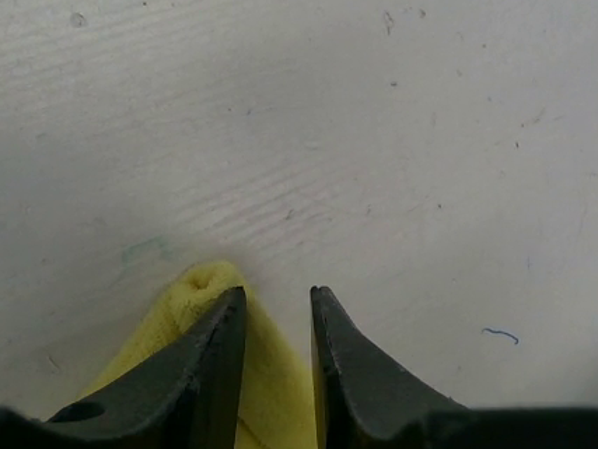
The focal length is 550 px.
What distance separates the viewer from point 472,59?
0.648 feet

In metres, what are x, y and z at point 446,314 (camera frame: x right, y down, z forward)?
(0.056, 0.034, 0.209)

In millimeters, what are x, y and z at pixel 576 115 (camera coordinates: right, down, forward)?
(120, -47, 230)

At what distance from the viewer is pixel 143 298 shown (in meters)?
0.152

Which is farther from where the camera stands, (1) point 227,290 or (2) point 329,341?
(1) point 227,290

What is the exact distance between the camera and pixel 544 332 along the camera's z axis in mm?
239

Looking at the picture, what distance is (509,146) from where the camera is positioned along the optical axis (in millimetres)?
213

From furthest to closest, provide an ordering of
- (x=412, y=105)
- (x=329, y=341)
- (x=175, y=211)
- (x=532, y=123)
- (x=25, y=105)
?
1. (x=532, y=123)
2. (x=412, y=105)
3. (x=175, y=211)
4. (x=25, y=105)
5. (x=329, y=341)

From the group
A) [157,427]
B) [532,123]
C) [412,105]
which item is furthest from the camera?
[532,123]

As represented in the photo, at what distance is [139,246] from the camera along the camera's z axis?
15.0cm

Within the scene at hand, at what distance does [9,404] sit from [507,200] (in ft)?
0.601

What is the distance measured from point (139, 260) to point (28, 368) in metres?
0.038

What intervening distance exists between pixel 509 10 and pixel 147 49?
0.139 m

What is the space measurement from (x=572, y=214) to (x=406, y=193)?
0.311 feet

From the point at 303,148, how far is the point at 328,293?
5.0 centimetres

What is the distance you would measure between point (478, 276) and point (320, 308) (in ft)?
0.363

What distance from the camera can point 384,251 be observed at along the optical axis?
190 mm

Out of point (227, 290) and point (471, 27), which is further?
point (471, 27)

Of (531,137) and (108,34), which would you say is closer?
(108,34)

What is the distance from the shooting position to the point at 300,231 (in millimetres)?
173

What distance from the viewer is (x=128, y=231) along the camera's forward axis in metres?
0.148

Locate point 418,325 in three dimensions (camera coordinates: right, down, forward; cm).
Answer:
(4.4, 3.7, 20.3)

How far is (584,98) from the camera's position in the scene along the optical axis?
9.11 inches
